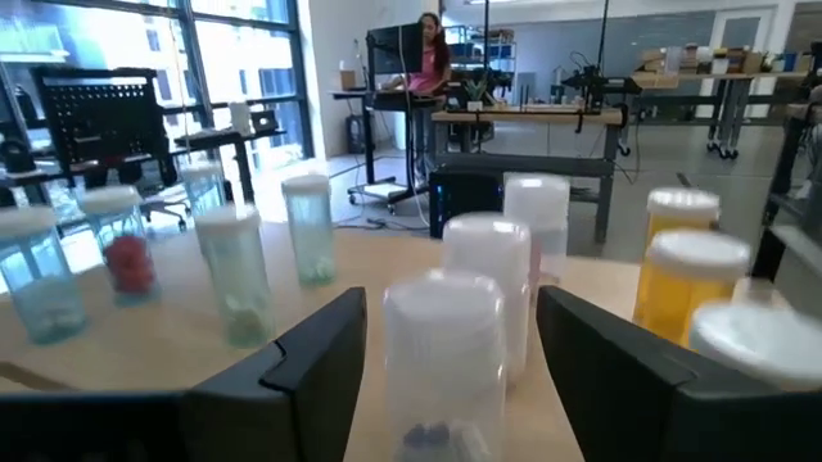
1. The gripper is over the cap @ (698,254) and must go to the bottle @ (44,293). Which way across the image should it move, right or left?
left
2. After mirroring the image top-to-bottom, on which side of the gripper, left or right, would the cap @ (698,254) sit?
right
3. After mirroring the image left-to-right, is the bottle @ (44,293) on the left or right side?
right
